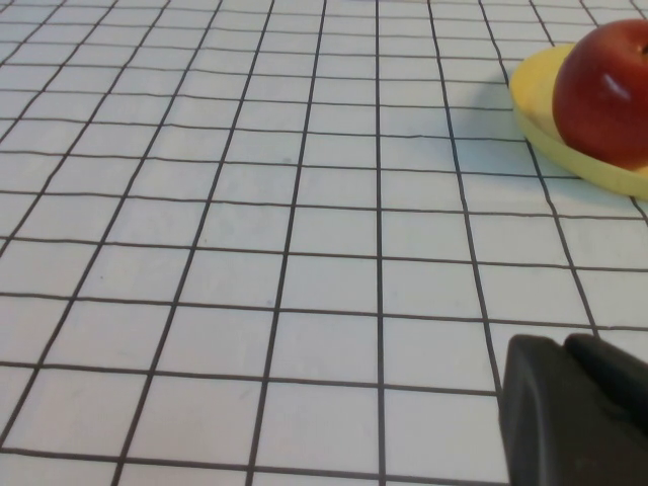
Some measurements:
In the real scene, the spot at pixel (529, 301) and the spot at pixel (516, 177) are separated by 10.0 centimeters, point to point.
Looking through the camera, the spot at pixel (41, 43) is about 51.0 centimeters away.
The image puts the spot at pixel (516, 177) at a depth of 36.3 centimeters.
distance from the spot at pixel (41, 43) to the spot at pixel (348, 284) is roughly 37.3 centimeters
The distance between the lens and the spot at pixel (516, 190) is 35.3 centimeters.
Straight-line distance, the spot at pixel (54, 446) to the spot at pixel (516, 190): 26.8 centimeters.
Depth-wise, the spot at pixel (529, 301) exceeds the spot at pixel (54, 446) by 5.1 centimeters.
